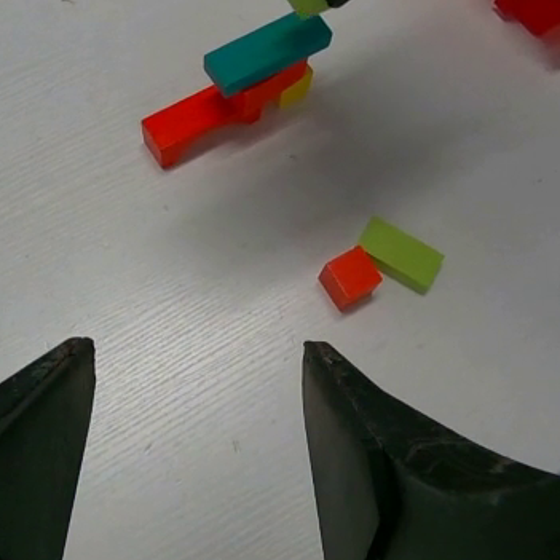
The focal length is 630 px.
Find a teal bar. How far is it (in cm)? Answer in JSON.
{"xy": [284, 42], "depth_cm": 36.6}
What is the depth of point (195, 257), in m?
0.387
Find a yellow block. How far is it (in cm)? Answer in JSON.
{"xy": [295, 93], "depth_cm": 41.5}
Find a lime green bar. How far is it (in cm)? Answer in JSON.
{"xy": [412, 262], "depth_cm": 37.8}
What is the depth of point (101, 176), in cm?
40.1
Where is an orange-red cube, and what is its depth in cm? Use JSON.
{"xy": [348, 278], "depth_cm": 36.1}
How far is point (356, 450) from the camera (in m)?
0.086
